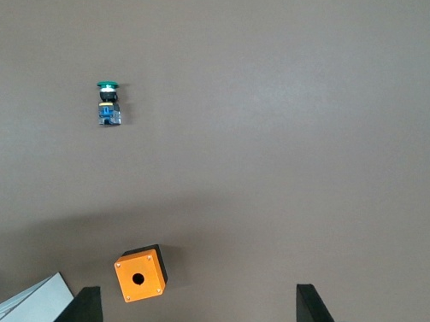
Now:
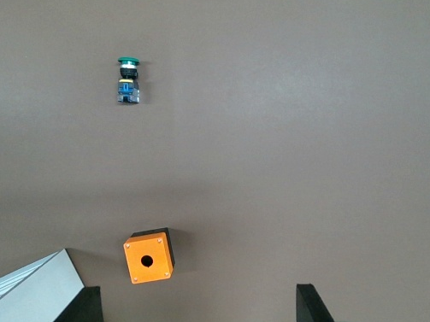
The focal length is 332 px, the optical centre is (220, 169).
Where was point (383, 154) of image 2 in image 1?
[364, 155]
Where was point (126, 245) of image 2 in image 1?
[116, 265]
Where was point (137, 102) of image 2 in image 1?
[118, 123]
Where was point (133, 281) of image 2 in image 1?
[126, 300]
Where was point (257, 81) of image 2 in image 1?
[234, 94]
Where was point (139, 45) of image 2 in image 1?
[117, 69]
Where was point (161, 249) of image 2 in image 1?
[151, 266]
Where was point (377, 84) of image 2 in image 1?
[352, 87]
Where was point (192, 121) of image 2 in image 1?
[174, 138]
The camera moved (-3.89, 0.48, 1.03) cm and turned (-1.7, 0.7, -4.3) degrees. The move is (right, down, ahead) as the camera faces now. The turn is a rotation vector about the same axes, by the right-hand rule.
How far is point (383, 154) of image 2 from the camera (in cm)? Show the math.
Match in image 1: (364, 155)
Lens distortion: small
With the camera's turn undone = (364, 155) rotated by (1.7, -0.7, 4.3) degrees = (360, 156)
Parallax in x = 360 - 383 = -23 px
Pixels from centre = 360 - 220 = 140 px
Depth = (focal length · move right - pixels from centre · move ahead) / parallax = (332 · (-3.89) - 140 · 1.03) / (-23) = (-1291.48 - 144.2) / (-23) = -1435.68 / (-23) = 62.4 cm
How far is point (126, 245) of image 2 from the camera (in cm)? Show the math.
Match in image 1: (116, 265)
Lens distortion: small
With the camera's turn undone = (116, 265) rotated by (1.7, -0.7, 4.3) degrees = (106, 247)
Parallax in x = 106 - 126 = -20 px
Pixels from centre = 106 - 220 = -114 px
Depth = (focal length · move right - pixels from centre · move ahead) / parallax = (332 · (-3.89) - (-114) · 1.03) / (-20) = (-1291.48 - (-117.42)) / (-20) = -1174.06 / (-20) = 58.7 cm
